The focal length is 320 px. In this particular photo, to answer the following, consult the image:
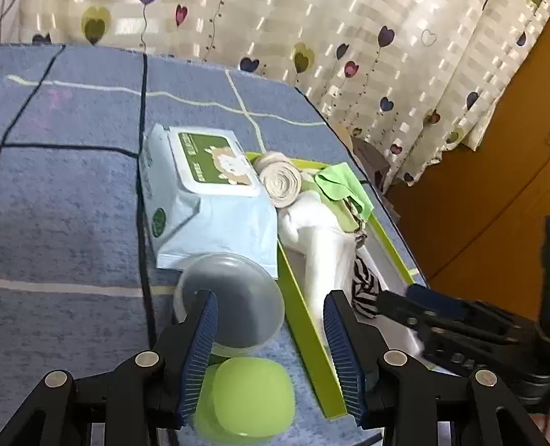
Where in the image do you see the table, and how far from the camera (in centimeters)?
(64, 182), 24.8 centimeters

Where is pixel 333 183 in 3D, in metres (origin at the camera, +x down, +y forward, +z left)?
(-0.047, 0.369, -0.070)

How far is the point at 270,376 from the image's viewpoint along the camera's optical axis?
0.537 ft

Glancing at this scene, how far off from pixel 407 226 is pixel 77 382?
1209mm

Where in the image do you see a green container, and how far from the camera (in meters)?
[244,402], 0.147 meters

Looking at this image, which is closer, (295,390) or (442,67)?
(295,390)

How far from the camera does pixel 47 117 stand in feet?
0.936

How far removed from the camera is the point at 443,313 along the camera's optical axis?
22.5cm

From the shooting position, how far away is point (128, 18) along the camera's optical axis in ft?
1.428

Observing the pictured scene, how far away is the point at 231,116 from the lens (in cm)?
45.5

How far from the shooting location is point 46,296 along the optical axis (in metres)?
0.180

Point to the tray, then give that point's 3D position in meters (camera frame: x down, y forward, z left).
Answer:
(311, 335), at (0.088, 0.233, -0.029)

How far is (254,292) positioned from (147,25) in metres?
0.540

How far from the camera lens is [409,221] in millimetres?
1126

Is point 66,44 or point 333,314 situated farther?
point 66,44

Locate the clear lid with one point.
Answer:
(231,302)

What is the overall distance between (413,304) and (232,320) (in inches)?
4.83

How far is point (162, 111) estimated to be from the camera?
0.390 metres

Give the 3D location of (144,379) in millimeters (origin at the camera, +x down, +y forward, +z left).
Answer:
(40, 68, 33)

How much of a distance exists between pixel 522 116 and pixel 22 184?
1.182 m
